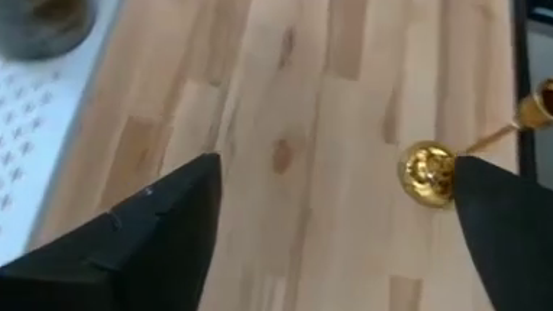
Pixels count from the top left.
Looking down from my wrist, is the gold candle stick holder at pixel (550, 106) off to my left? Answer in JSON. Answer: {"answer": false}
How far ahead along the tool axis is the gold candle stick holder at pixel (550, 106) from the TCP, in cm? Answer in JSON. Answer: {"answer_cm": 19.6}
